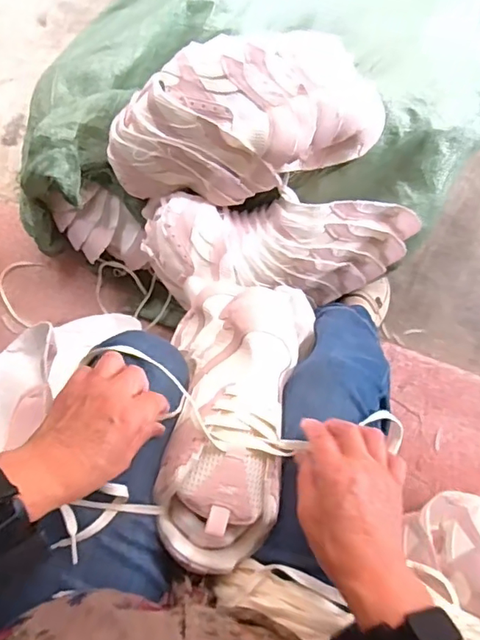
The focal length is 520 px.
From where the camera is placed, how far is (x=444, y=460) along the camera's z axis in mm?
909

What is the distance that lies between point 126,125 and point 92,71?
168 millimetres

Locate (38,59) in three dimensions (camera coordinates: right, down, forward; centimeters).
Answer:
(-46.2, -59.8, 117.3)

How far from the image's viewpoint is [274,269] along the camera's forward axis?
75.9 cm

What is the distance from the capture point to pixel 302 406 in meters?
0.482

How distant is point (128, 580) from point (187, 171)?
0.518 meters

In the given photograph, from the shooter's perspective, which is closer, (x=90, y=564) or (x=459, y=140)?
(x=90, y=564)

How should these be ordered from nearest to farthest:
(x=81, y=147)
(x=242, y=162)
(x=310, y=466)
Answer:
(x=310, y=466) → (x=242, y=162) → (x=81, y=147)

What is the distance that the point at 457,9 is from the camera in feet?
2.696

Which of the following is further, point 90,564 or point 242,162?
point 242,162

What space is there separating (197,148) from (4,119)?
2.053 feet

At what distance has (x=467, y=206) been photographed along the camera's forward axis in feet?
3.567

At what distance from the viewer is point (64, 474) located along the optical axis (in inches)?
13.69

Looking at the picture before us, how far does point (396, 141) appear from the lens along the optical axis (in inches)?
30.55

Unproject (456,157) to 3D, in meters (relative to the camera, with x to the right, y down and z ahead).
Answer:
(0.336, -0.252, 0.819)

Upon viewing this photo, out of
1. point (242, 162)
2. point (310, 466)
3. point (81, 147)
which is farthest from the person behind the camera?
point (81, 147)

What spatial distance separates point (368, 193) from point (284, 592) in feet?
1.977

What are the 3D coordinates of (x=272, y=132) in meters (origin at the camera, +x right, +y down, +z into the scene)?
(0.041, -0.241, 0.668)

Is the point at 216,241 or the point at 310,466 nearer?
the point at 310,466

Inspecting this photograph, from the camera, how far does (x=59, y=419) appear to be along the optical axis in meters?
0.387

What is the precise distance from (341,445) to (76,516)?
217mm

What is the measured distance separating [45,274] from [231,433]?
25.74 inches

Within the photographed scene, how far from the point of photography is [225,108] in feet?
2.247
